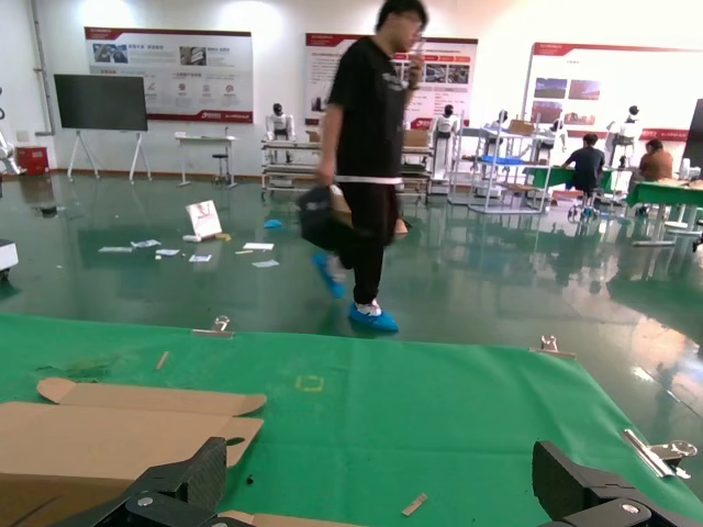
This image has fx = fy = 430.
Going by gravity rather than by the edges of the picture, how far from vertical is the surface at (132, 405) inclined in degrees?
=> 86
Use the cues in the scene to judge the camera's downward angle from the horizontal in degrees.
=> 16
